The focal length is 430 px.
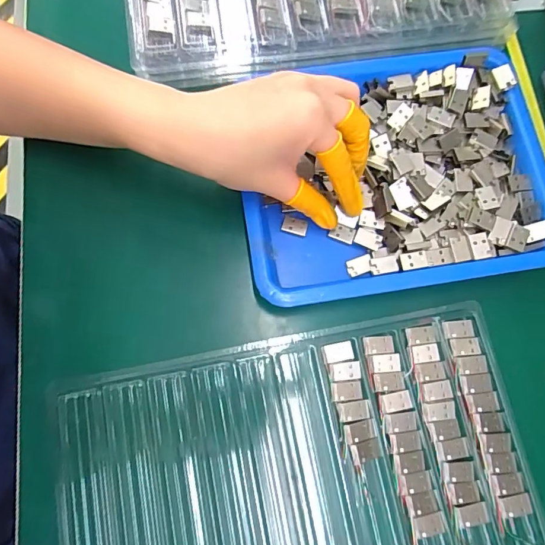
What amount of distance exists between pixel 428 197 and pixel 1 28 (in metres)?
0.303

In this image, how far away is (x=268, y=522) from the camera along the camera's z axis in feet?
0.871

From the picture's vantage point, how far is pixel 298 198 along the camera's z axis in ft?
0.898

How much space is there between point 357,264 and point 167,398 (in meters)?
0.157

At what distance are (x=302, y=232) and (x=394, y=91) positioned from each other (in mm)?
128

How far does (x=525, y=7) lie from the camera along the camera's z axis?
14.23 inches

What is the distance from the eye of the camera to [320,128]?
0.234 m

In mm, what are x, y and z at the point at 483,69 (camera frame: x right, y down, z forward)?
(157, -151, 318)

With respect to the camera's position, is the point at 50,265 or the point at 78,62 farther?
the point at 50,265

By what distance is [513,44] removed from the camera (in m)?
0.342

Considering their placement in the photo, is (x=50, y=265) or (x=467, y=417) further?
(x=50, y=265)

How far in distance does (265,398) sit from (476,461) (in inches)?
5.46

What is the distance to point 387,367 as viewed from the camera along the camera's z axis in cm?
28.2

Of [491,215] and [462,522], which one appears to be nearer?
[462,522]

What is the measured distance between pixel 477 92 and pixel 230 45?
18.6 cm

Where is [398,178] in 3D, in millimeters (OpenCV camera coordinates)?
(90, -67, 304)

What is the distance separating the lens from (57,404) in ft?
0.885

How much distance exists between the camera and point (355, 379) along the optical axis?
10.99 inches

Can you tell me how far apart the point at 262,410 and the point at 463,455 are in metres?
0.131

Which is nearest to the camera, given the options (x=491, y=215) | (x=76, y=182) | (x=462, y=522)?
(x=462, y=522)

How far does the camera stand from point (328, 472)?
26.9 centimetres

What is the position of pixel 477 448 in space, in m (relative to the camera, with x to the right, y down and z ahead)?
(0.131, 0.112, 0.270)

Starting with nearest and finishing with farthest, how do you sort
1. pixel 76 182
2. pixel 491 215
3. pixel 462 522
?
pixel 462 522
pixel 491 215
pixel 76 182
